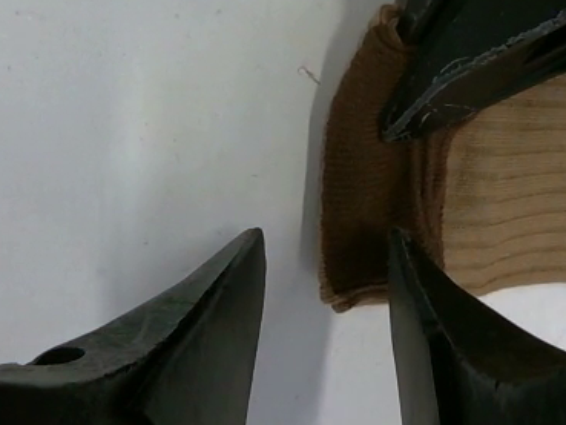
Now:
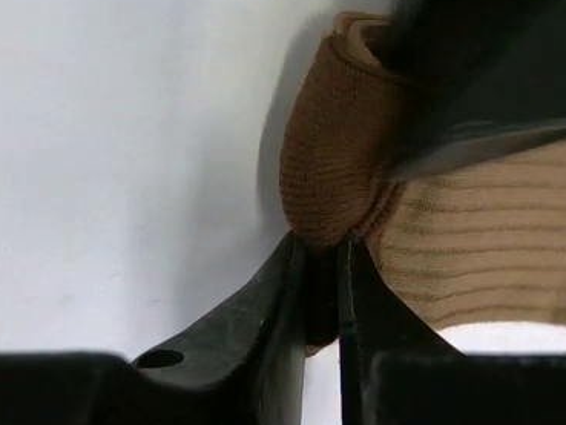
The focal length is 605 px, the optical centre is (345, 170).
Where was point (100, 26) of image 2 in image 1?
out of view
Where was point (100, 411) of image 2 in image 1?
on the gripper
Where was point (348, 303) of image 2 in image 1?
on the gripper
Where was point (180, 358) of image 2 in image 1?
on the gripper
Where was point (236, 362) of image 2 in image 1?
on the gripper
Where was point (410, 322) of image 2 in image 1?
on the gripper
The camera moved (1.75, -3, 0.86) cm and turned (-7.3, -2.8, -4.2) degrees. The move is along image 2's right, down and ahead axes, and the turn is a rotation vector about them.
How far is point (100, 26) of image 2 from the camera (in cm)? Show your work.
In image 1: out of view, so can't triangulate
Estimated depth ≈ 12.7 cm
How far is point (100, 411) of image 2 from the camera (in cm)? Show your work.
In image 1: it moves with the camera, so can't triangulate
Estimated depth ≈ 3.6 cm
